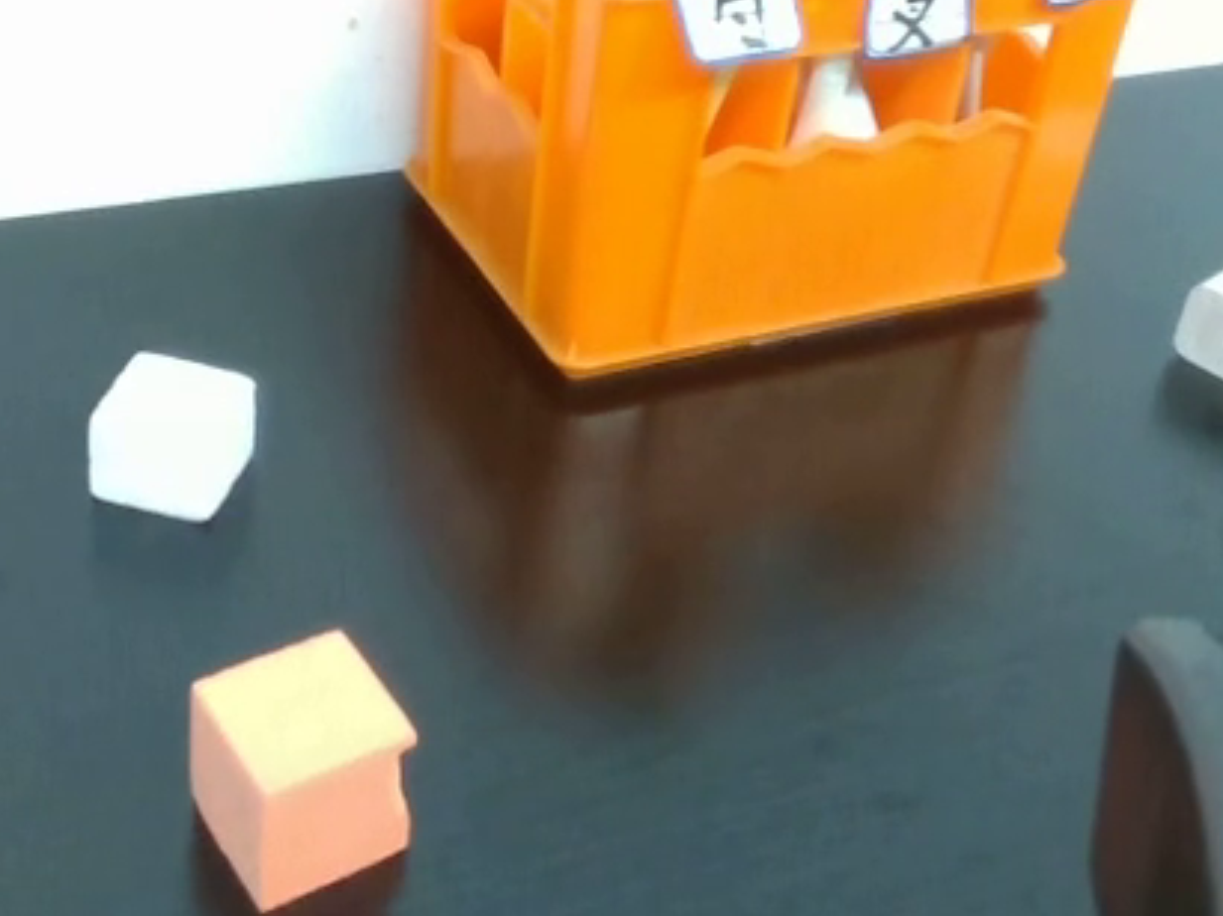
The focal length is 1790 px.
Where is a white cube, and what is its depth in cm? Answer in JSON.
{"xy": [174, 429], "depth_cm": 48.4}
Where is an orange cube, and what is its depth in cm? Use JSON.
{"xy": [299, 733], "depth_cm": 38.3}
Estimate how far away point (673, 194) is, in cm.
53.7
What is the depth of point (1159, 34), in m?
0.82
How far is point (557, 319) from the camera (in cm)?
56.2
